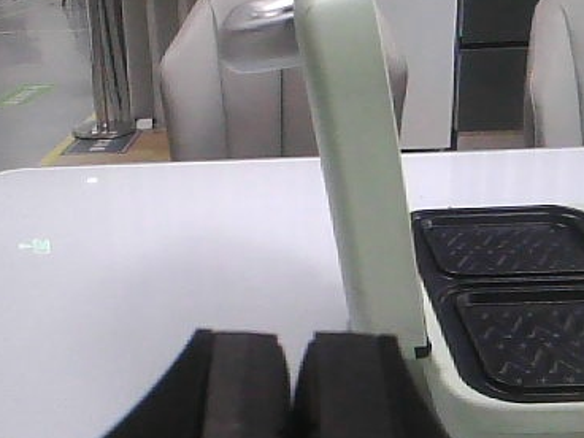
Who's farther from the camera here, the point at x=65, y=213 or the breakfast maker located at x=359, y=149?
point at x=65, y=213
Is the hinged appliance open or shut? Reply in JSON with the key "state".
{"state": "open"}
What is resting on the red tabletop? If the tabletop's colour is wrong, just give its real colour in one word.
White
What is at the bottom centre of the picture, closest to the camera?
It is a pair of dark gripper fingers, which look blurry.
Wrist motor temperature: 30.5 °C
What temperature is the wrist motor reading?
The wrist motor temperature reads 30.5 °C.
